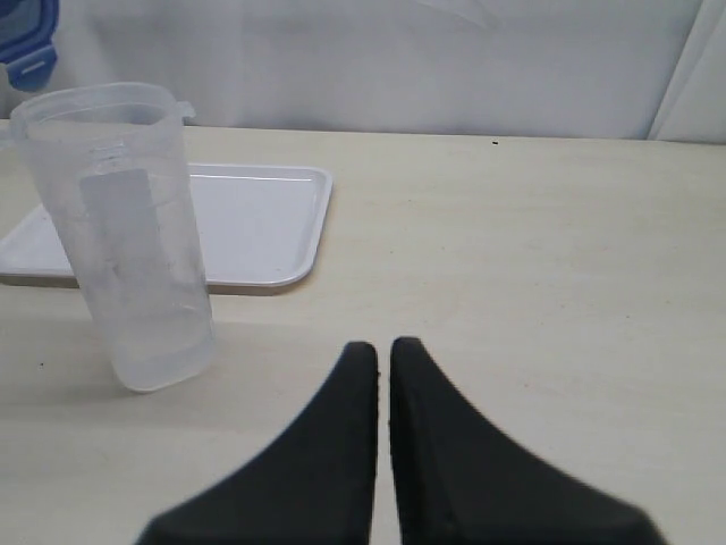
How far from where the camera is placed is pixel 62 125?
0.296m

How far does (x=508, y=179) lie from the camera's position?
60.2 cm

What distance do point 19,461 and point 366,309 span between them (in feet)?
0.772

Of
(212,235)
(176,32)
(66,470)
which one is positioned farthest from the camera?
(176,32)

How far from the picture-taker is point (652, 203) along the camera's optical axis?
562 mm

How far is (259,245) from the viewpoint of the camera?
0.490 metres

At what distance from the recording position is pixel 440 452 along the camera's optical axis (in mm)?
72

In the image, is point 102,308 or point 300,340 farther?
point 300,340

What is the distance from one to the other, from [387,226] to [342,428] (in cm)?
44.7

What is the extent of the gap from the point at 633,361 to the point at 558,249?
0.436ft

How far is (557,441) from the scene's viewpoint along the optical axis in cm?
33.1

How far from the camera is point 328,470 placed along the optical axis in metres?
0.067

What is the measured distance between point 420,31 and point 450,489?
64.4cm

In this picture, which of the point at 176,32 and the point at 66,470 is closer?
the point at 66,470

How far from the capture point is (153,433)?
0.331m

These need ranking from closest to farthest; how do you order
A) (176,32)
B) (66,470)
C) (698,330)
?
1. (66,470)
2. (698,330)
3. (176,32)

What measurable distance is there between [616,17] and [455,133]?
21.2 cm

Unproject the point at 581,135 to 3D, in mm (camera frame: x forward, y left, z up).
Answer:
(694, -271, 141)

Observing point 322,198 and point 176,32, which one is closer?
point 322,198

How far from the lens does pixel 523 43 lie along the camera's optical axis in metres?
0.640

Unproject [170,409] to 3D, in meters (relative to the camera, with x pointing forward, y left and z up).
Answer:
(0.346, 0.117, -0.098)

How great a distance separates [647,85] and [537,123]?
4.94 inches

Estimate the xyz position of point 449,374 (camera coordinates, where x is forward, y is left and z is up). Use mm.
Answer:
(393, -62, -87)
